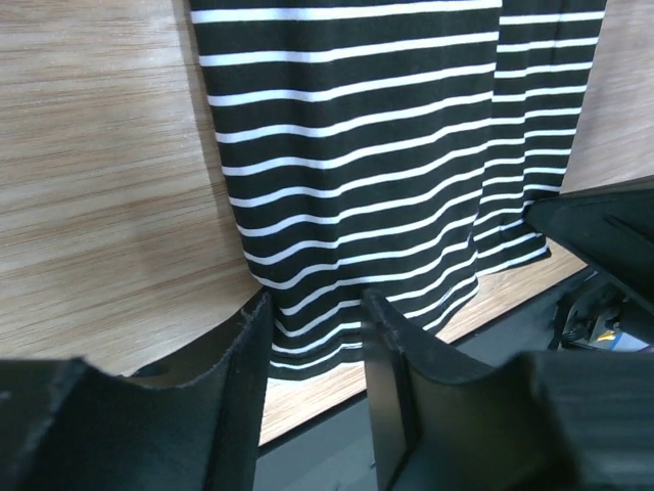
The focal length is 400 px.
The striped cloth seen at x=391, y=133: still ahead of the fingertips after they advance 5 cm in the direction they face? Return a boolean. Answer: False
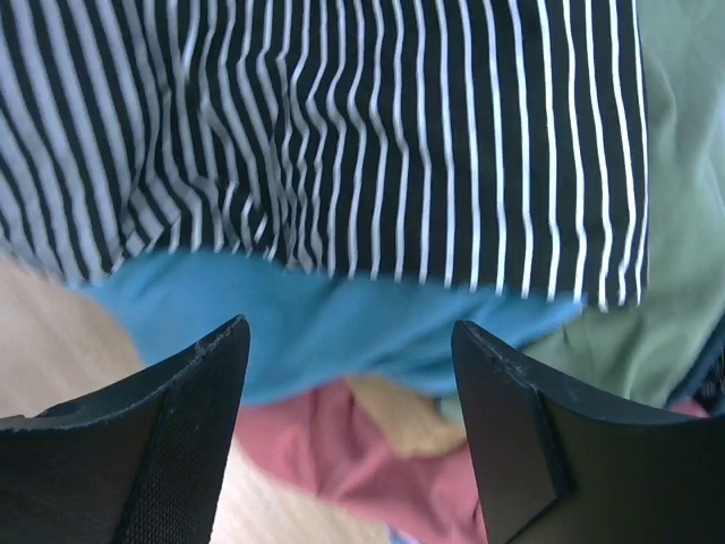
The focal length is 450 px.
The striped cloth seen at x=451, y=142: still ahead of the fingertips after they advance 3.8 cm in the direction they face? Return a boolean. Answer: True
